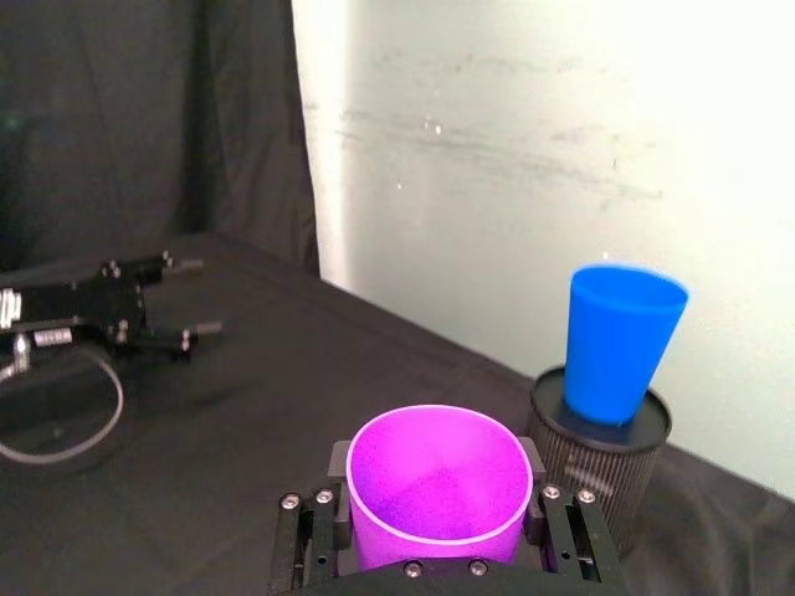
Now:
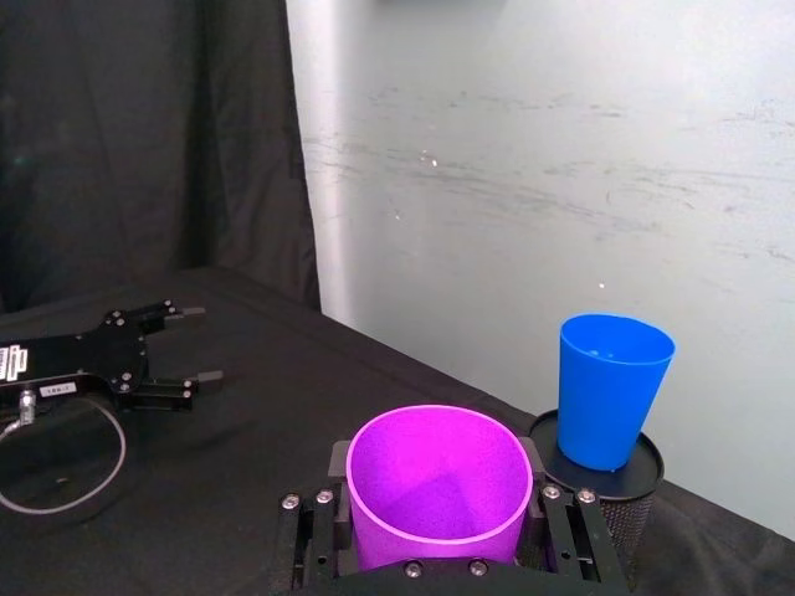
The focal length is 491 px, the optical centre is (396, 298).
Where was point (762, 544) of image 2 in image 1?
[763, 504]
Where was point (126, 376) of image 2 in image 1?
[122, 325]
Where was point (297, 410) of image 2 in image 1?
[297, 370]
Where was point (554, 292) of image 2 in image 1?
[557, 262]
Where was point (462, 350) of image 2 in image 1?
[463, 322]
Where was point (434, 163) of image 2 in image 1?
[438, 129]
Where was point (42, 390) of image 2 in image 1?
[37, 336]
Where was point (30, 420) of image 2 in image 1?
[25, 367]
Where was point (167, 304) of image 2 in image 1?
[164, 256]
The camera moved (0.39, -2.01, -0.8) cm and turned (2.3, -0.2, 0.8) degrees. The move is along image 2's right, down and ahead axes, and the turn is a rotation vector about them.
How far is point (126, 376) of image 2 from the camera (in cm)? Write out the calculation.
In image 1: (122, 325)
Lens distortion: small
Corrected for the turn = (122, 325) rotated by (-2.3, 0.2, -0.8) degrees = (124, 349)
Disparity in y = 349 - 376 = -27 px
Pixels from centre = 349 - 298 = 51 px
Depth = (focal length · move down - pixels from centre · move ahead) / disparity = (491 · (-2.01) - 51 · (-0.8)) / (-27) = (-986.91 - (-40.8)) / (-27) = -946.11 / (-27) = 35.0 cm
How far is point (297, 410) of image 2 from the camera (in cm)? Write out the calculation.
In image 1: (297, 370)
Lens distortion: small
Corrected for the turn = (297, 370) rotated by (-2.3, 0.2, -0.8) degrees = (299, 392)
Disparity in y = 392 - 410 = -18 px
Pixels from centre = 392 - 298 = 94 px
Depth = (focal length · move down - pixels from centre · move ahead) / disparity = (491 · (-2.01) - 94 · (-0.8)) / (-18) = (-986.91 - (-75.2)) / (-18) = -911.71 / (-18) = 50.7 cm
